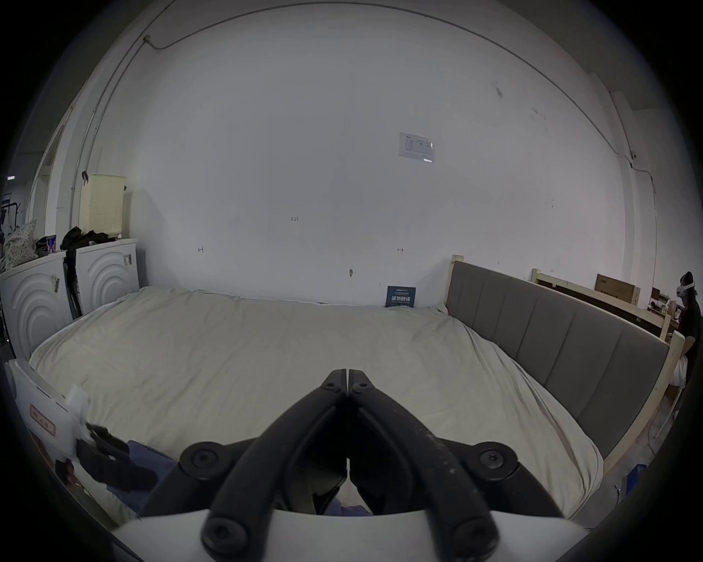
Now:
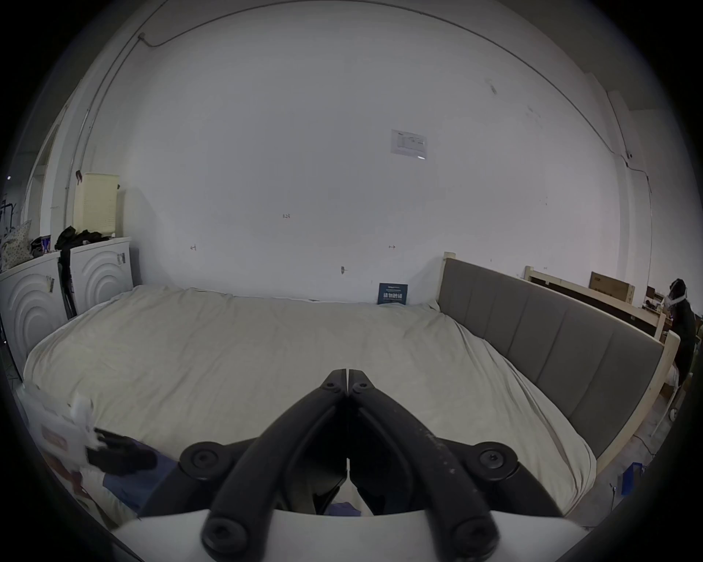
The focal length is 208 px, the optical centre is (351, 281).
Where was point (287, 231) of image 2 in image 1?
[296, 234]
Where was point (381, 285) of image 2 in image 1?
[389, 288]
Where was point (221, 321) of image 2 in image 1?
[229, 323]
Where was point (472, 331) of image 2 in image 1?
[481, 334]
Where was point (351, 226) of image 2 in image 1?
[359, 229]
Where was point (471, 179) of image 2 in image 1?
[478, 181]
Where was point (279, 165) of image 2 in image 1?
[287, 168]
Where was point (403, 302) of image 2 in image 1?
[411, 305]
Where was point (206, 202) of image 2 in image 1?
[213, 204]
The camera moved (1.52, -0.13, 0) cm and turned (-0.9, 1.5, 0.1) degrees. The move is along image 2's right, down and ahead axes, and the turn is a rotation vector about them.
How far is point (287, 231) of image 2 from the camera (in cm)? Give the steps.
In image 1: (296, 234)
Lens distortion: small
With the camera's turn undone = (296, 234) rotated by (0.9, -1.5, -0.1) degrees = (290, 230)
Parallax in x = 290 - 287 = 3 px, too small to triangulate
Depth by eye ≈ 111.8 cm
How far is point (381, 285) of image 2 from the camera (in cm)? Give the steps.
In image 1: (389, 288)
Lens distortion: small
With the camera's turn undone = (389, 288) rotated by (0.9, -1.5, -0.1) degrees = (383, 285)
Parallax in x = 383 - 381 = 2 px, too small to triangulate
Depth by eye ≈ 122.7 cm
